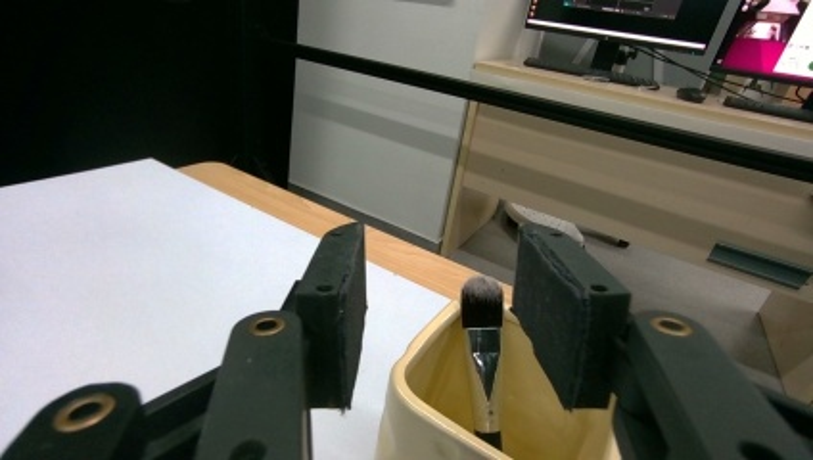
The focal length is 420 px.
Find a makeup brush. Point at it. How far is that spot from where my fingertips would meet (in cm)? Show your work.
Where the fingertips would meet: pixel (438, 254), depth ≈ 11.2 cm
Makeup brush: pixel (482, 294), depth ≈ 18.9 cm
Ahead = object depth − fingertip depth = 18.9 − 11.2 = 7.7 cm
Right of the fingertips ≈ 2.6 cm
Down from the fingertips ≈ 2.3 cm
Straight-line distance = √(ahead² + right² + down²) = √(7.7² + 2.6² + 2.3²) = 8.4 cm
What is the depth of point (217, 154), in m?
1.509
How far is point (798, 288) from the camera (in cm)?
106.2
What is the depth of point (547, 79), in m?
1.173
